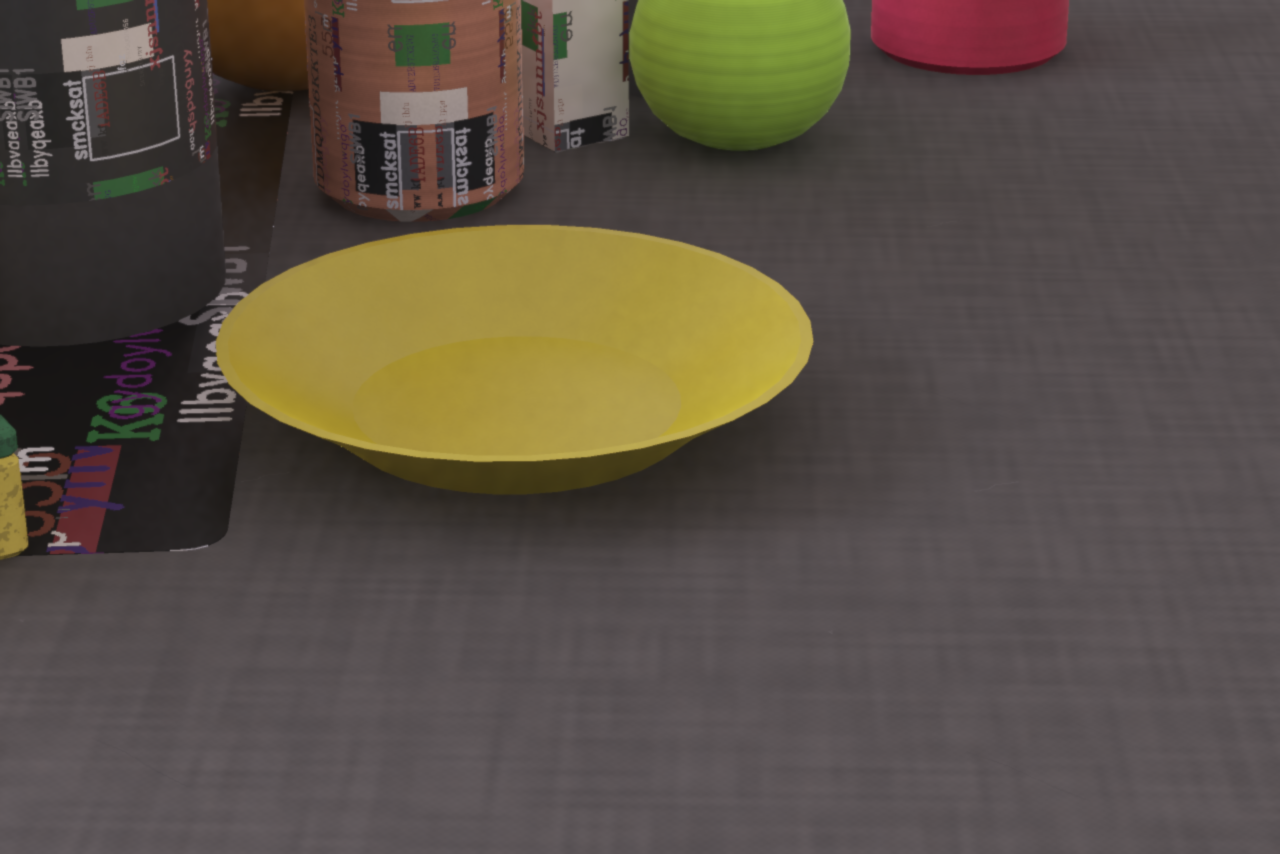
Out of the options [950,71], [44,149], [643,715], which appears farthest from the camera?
[950,71]

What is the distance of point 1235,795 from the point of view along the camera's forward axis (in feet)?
1.72

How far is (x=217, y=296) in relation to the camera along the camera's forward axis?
75.1 centimetres

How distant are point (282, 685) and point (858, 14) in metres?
0.51

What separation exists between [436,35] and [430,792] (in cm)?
31.1

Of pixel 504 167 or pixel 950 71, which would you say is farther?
pixel 950 71

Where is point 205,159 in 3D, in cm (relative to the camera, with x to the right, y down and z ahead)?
(-11.8, -7.3, 73.3)

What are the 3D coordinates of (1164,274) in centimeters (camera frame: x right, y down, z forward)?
(14.9, -4.3, 76.6)

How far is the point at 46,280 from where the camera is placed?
2.337 ft

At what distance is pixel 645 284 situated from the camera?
720 millimetres

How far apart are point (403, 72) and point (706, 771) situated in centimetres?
31.1

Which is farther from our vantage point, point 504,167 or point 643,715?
point 504,167

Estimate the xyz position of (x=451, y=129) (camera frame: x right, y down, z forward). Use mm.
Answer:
(-55, -87, 789)

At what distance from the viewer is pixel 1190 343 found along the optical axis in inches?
28.42

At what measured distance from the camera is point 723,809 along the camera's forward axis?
0.52m

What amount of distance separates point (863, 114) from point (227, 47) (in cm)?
21.0

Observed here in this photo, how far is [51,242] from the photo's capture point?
2.323ft

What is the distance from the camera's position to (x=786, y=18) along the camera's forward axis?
32.44 inches

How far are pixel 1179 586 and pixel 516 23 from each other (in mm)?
296

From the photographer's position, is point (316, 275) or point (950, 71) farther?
point (950, 71)

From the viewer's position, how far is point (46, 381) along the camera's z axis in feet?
2.29

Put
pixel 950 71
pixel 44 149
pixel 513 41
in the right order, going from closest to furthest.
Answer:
1. pixel 44 149
2. pixel 513 41
3. pixel 950 71

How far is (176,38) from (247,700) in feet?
0.73
